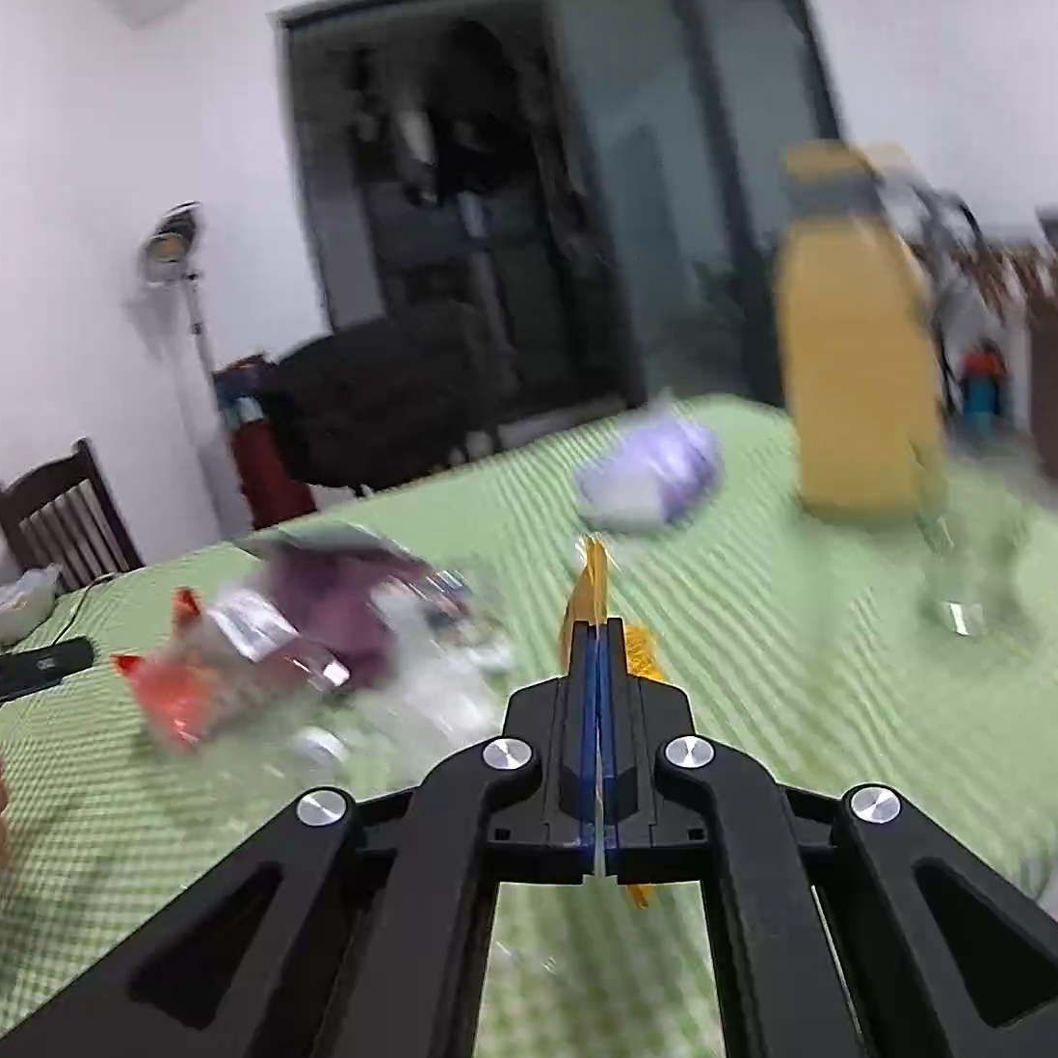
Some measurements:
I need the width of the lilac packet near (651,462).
10.0 cm
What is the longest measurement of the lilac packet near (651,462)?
15.0 cm
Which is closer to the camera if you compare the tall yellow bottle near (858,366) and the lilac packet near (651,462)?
The tall yellow bottle
